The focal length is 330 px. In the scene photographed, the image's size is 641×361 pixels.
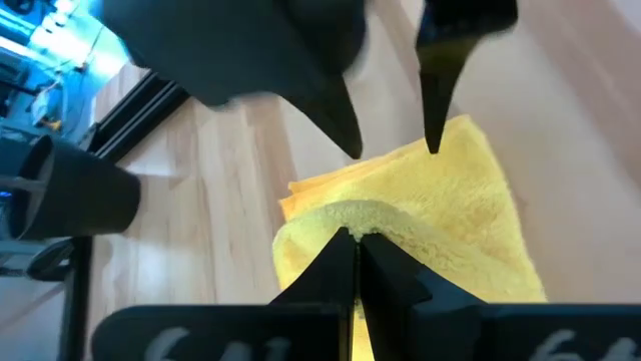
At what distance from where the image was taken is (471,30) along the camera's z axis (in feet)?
0.336

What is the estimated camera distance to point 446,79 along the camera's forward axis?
127mm

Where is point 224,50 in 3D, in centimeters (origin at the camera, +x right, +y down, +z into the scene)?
(-2.2, -3.0, 7.2)

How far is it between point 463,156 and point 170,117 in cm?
36.1

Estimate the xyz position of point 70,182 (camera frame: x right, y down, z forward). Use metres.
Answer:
(-0.269, -0.002, 0.341)

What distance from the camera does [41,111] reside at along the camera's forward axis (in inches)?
121.73

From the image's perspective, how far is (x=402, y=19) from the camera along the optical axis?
24.4 cm

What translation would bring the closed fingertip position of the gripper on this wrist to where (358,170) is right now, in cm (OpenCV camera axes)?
(1.4, -2.8, 12.3)

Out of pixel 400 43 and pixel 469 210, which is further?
pixel 400 43

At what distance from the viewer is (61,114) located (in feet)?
10.429

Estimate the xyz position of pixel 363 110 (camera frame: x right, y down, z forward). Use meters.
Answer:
(0.030, -0.055, 0.244)

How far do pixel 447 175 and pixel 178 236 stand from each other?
0.906 ft

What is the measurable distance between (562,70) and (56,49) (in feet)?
15.971

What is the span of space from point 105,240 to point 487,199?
1.520 ft

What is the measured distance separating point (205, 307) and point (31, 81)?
465.0cm

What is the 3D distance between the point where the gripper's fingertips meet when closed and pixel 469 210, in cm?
10.1

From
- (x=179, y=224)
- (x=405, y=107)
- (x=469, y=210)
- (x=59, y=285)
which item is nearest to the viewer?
(x=469, y=210)

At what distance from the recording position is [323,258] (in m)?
0.079

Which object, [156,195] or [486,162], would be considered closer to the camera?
[486,162]

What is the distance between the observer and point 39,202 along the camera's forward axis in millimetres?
320

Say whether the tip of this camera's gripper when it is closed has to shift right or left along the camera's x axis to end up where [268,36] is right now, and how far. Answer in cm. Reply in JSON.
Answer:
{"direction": "left", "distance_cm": 2.2}

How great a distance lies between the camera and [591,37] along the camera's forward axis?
172 mm

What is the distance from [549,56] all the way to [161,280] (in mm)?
378

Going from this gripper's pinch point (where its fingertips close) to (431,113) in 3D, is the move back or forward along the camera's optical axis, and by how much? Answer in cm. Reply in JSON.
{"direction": "forward", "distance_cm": 3.3}

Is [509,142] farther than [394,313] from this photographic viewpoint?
Yes

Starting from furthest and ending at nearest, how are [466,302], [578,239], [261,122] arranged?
[261,122]
[578,239]
[466,302]

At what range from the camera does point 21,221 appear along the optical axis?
33.8 cm
